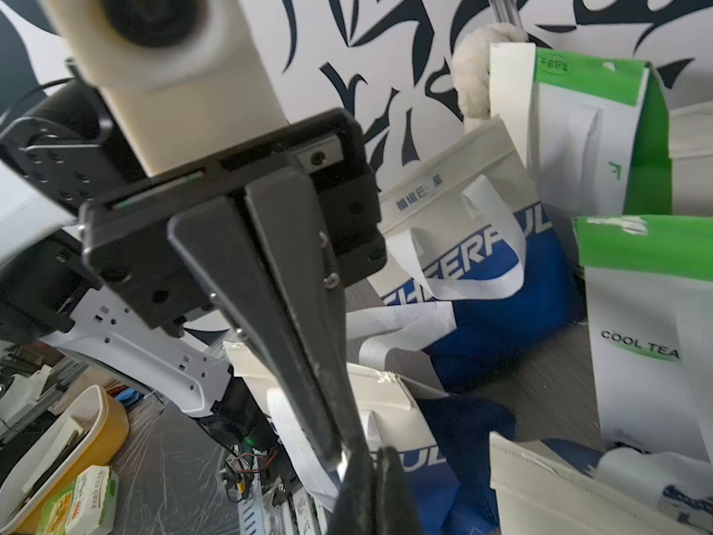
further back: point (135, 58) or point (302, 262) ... Point (302, 262)
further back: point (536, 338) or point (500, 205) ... Point (536, 338)
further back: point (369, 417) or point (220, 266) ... Point (369, 417)
